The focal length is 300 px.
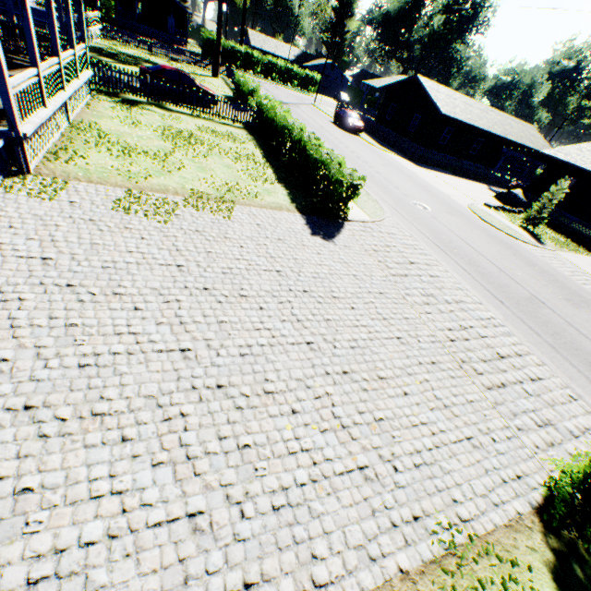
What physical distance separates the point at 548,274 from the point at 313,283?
1389 centimetres

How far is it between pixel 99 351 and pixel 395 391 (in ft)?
17.9

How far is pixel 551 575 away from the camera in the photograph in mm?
4246

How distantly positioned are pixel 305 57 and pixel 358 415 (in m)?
80.2

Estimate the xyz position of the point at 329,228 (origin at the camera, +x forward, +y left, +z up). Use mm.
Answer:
(11164, -1273, 2529)

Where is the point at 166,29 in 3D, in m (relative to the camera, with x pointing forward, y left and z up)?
(51.56, 22.48, 46.49)

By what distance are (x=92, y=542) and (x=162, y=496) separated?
0.73 metres

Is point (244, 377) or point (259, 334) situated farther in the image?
point (259, 334)

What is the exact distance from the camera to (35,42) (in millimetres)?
8086

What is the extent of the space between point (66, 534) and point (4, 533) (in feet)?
1.84

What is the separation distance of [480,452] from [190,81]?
945 inches

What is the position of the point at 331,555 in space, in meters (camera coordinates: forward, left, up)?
(3.67, -0.45, -3.23)

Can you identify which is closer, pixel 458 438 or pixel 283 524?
pixel 283 524

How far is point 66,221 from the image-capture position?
700 centimetres

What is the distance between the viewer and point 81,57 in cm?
1295

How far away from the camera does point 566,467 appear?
16.2ft

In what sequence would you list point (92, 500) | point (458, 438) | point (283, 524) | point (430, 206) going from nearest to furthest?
point (92, 500) → point (283, 524) → point (458, 438) → point (430, 206)

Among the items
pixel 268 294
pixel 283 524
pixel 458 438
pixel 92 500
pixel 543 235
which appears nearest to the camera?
pixel 92 500

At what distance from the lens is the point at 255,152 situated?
15.8 m

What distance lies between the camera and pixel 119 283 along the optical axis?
601 cm

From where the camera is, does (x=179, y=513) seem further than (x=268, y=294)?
No

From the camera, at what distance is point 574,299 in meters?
13.2

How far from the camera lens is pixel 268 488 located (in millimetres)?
4016
